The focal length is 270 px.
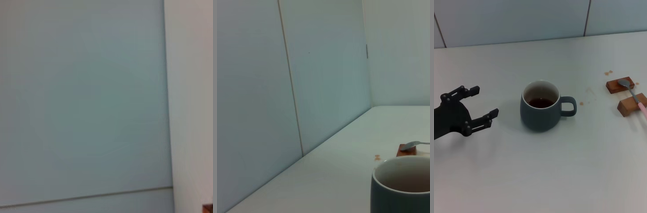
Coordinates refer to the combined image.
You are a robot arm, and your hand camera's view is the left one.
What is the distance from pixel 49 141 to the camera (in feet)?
1.763

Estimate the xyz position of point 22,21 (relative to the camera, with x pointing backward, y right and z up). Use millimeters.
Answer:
(-520, -162, 164)

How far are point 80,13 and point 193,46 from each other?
0.248 meters

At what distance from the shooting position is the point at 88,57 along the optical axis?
0.532 metres

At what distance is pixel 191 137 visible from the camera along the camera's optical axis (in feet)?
1.372

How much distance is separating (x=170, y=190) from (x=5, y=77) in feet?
1.310

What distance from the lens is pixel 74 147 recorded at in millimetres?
540

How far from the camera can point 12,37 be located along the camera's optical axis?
521 millimetres

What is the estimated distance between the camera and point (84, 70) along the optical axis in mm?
534

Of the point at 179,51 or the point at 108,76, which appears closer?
the point at 179,51

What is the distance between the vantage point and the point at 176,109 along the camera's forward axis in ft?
1.594

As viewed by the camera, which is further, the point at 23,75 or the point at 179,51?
the point at 23,75

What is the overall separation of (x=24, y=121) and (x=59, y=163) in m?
0.109

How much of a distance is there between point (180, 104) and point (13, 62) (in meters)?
0.323

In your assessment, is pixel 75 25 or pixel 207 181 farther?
pixel 75 25

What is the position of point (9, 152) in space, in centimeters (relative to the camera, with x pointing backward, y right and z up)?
(-53.6, -19.3, -9.0)

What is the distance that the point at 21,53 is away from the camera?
1.720 ft
